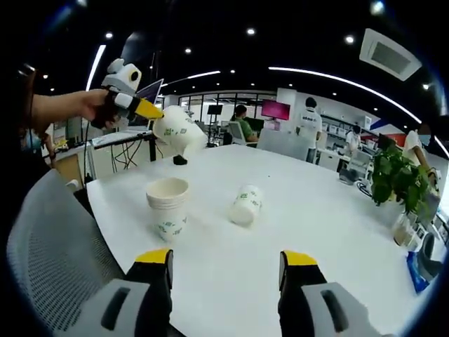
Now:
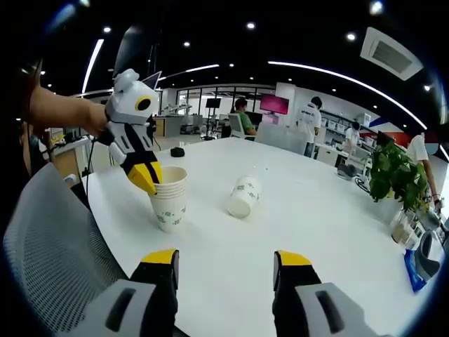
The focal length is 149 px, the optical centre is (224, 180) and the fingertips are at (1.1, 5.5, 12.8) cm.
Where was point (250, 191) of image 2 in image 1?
[253, 199]
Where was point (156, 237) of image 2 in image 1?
[157, 245]
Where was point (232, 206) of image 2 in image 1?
[235, 214]
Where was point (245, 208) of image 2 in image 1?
[247, 216]
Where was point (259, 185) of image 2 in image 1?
[261, 193]
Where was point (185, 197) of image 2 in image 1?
[186, 207]
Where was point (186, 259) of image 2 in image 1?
[187, 267]
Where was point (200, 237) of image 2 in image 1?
[202, 245]
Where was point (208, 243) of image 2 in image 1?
[210, 251]
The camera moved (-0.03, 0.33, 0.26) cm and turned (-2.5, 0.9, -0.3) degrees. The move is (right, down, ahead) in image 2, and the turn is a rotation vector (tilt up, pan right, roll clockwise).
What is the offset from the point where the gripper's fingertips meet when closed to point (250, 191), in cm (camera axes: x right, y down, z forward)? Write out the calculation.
Match in image 1: (253, 199)
Lens distortion: small
Without the rotation = (253, 199) rotated by (2.5, -0.9, 0.3) degrees = (250, 193)
Shift in y = 193 - 191 = 2 px, too small to triangulate
Depth by eye ~ 31.7 cm
Right of the camera ~ 5.7 cm
Down from the camera ~ 2.3 cm
From the fingertips = (right, down, depth) - fingertips = (5.7, 2.3, 31.7) - (1.1, 5.5, 12.8) = (4.6, -3.2, 18.9) cm
Between the fingers? no
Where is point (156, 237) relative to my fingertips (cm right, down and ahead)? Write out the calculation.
Match in image 1: (157, 245)
Lens distortion: too large to triangulate
Depth by eye ~ 23.9 cm
Right of the camera ~ -12.5 cm
Down from the camera ~ 10.5 cm
From the fingertips = (right, down, depth) - fingertips = (-12.5, 10.5, 23.9) - (1.1, 5.5, 12.8) = (-13.6, 5.0, 11.1) cm
Between the fingers? no
